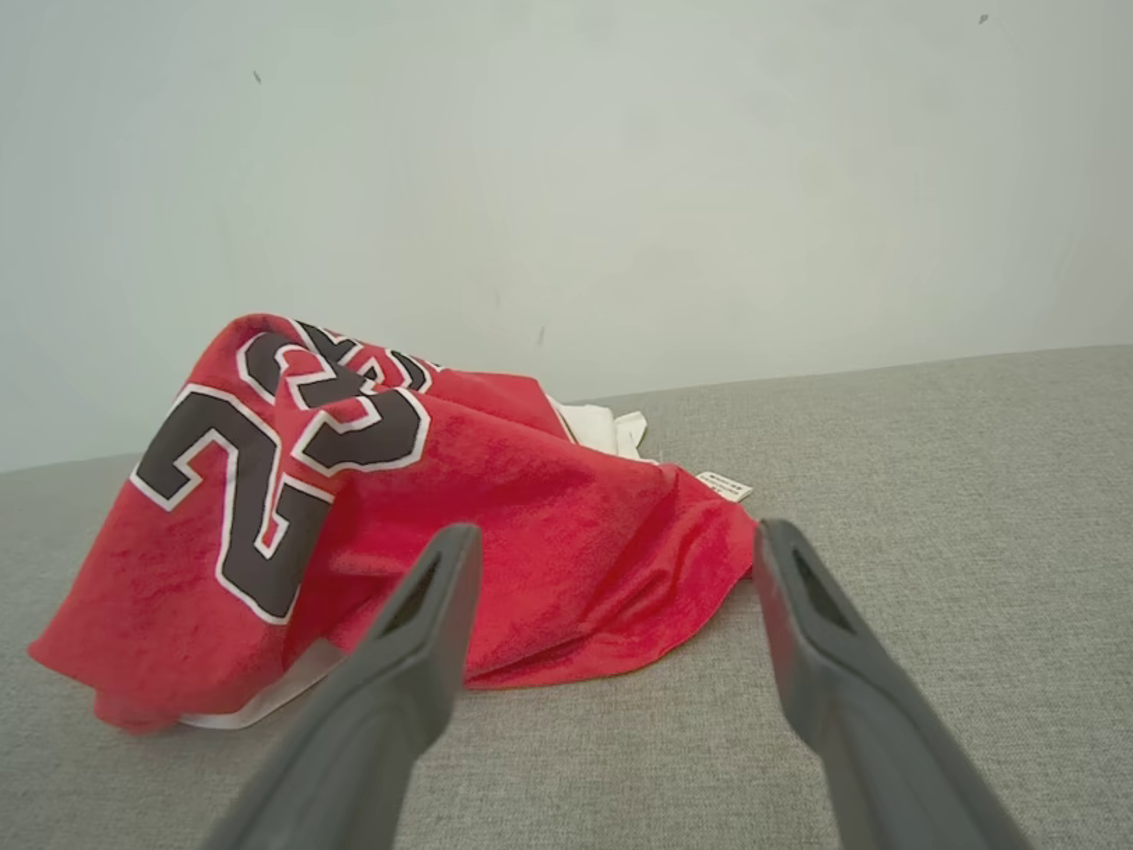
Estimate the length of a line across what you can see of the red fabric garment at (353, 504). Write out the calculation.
Actual size: about 19.4 cm
Edges: (99, 533), (678, 468)
Apparent size = sqrt((678 - 99)^2 + (533 - 468)^2) = 583 px
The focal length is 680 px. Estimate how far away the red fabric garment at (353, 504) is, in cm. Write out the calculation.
Distance = focal length * actual size / apparent size = 680 * 19.4 / 583 = 22.6 cm
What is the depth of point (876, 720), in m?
0.075
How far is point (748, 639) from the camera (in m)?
0.249
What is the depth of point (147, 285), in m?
0.634
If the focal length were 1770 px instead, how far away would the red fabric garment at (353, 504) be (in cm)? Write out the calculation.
Distance = focal length * actual size / apparent size = 1770 * 19.4 / 583 = 58.9 cm
